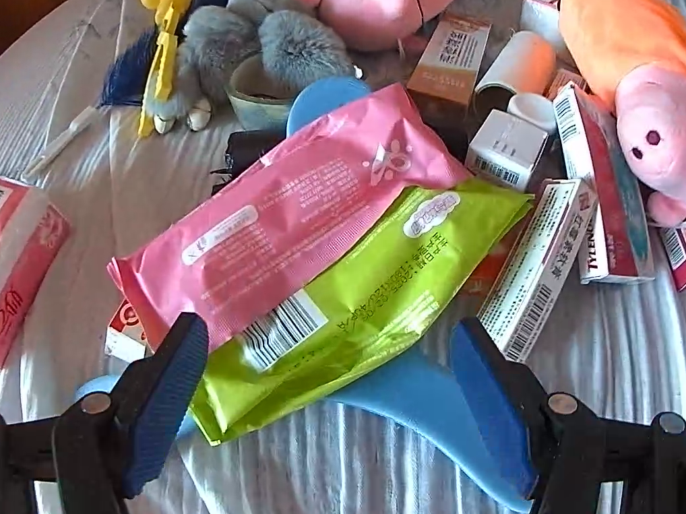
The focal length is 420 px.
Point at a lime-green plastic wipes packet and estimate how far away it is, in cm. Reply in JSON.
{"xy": [385, 293], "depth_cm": 15.9}
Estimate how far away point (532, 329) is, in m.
0.154
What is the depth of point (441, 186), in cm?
17.2
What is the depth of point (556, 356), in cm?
17.4
